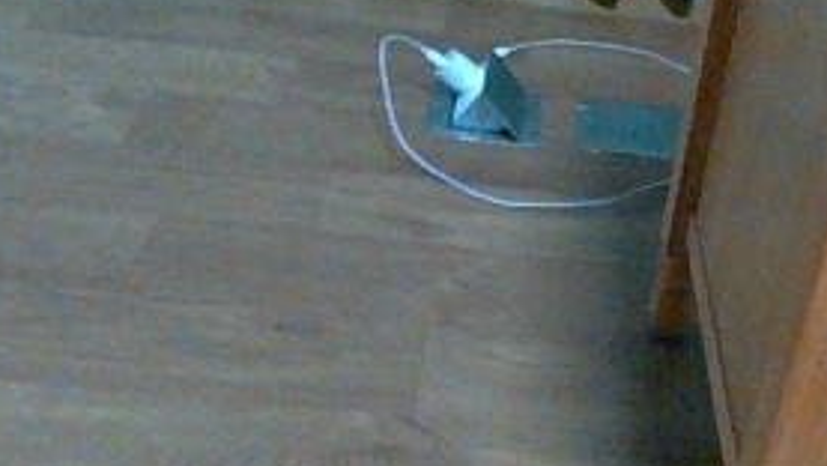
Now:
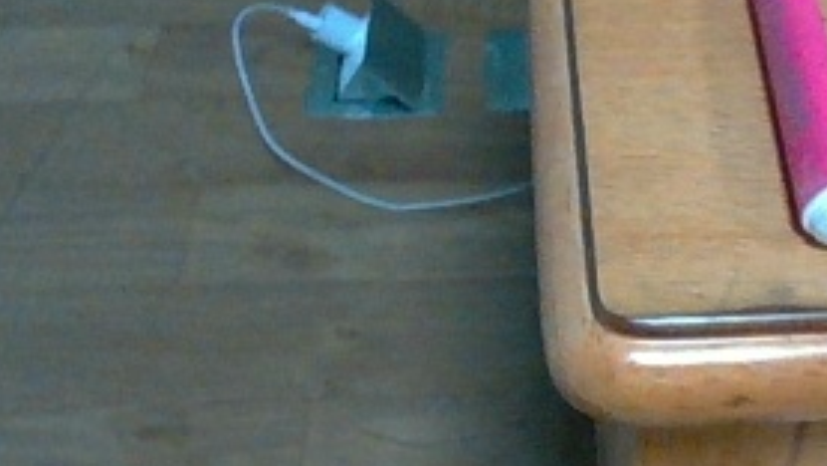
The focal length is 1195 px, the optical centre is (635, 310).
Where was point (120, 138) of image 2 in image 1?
[263, 128]
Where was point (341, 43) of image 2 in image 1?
[460, 82]
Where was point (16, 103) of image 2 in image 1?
[174, 93]
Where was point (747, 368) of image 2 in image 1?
out of view
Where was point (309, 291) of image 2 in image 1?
[426, 250]
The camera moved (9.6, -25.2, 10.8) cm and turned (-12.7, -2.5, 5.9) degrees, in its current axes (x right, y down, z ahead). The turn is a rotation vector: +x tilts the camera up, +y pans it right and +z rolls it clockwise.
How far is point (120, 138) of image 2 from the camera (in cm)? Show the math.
In image 1: (263, 128)
Lens distortion: small
Corrected for the turn = (263, 128) rotated by (12.7, 2.5, -5.9) degrees = (269, -113)
Disparity in y = -113 - 138 = -251 px
Pixels from centre = -113 - 310 = -423 px
Depth = (focal length * move down - pixels from centre * move ahead) / disparity = (1195 * (-25.2) - (-423) * 10.8) / (-251) = (-30114 - (-4568.4)) / (-251) = -25545.6 / (-251) = 101.8 cm
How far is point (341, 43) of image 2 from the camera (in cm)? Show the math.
In image 1: (460, 82)
Lens distortion: small
Corrected for the turn = (460, 82) rotated by (12.7, 2.5, -5.9) degrees = (465, -188)
Disparity in y = -188 - 43 = -231 px
Pixels from centre = -188 - 310 = -498 px
Depth = (focal length * move down - pixels from centre * move ahead) / disparity = (1195 * (-25.2) - (-498) * 10.8) / (-231) = (-30114 - (-5378.4)) / (-231) = -24735.6 / (-231) = 107.1 cm
